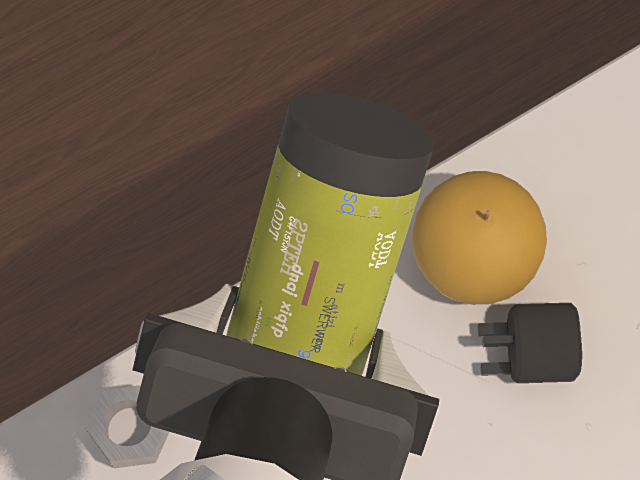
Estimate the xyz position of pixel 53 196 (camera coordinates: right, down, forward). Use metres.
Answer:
(-0.254, -0.042, 1.627)

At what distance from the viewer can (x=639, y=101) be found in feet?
3.195

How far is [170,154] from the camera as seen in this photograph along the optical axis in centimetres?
164.1

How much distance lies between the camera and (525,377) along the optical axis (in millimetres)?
898

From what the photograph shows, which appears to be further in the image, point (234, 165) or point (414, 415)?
point (234, 165)

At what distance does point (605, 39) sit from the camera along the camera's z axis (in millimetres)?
1683

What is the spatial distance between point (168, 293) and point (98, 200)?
0.378ft

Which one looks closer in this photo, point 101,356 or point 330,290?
point 330,290

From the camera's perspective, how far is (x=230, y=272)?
1.606 metres

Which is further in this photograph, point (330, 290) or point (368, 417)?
point (330, 290)

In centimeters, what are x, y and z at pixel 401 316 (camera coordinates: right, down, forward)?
(4.5, 4.2, 93.4)

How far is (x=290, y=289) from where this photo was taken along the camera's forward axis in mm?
616

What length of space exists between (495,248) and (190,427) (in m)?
0.339

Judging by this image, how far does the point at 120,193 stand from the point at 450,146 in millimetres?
321

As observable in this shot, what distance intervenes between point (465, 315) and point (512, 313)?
0.039 metres

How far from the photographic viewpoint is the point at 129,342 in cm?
158.5

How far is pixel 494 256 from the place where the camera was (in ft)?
2.888
